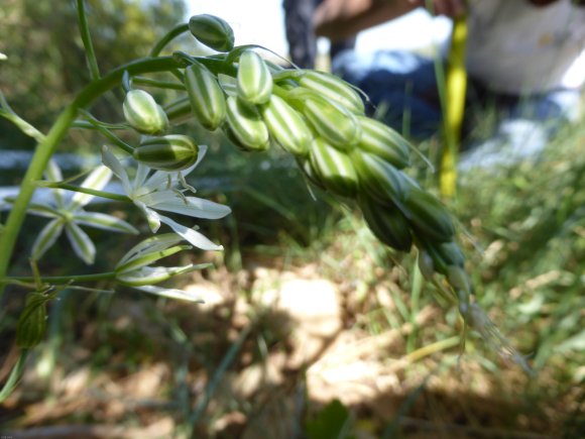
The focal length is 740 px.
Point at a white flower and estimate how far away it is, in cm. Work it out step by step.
Position in the image: (167, 198)
Edge pixels: (102, 154), (222, 246)
Apparent size = sqrt((222 - 102)^2 + (246 - 154)^2) = 151 px
Actual size: about 2.5 cm
Distance = focal length * actual size / apparent size = 740 * 2.5 / 151 = 12.3 cm
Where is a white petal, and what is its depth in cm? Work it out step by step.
Position in the image: (194, 207)
Edge pixels: (149, 204), (230, 211)
Apparent size = sqrt((230 - 149)^2 + (211 - 204)^2) = 81 px
Actual size: about 1.3 cm
Distance = focal length * actual size / apparent size = 740 * 1.3 / 81 = 11.9 cm
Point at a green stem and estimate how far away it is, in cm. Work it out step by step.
Position in the image: (64, 278)
Edge pixels: (2, 281), (115, 276)
Apparent size = sqrt((115 - 2)^2 + (281 - 276)^2) = 113 px
Actual size: about 1.7 cm
Distance = focal length * actual size / apparent size = 740 * 1.7 / 113 = 11.1 cm
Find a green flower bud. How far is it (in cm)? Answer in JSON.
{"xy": [205, 96], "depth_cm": 10.1}
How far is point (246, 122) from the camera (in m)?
0.10
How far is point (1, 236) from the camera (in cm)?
11.2
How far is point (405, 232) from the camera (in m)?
0.10
